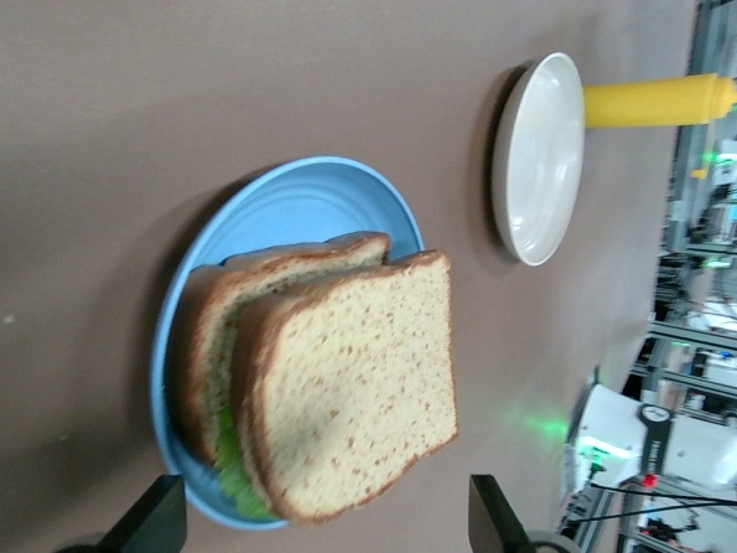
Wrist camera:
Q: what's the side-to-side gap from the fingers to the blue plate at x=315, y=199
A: left by 0.014 m
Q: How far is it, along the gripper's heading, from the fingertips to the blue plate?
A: 0.111 m
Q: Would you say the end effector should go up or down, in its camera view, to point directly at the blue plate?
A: up
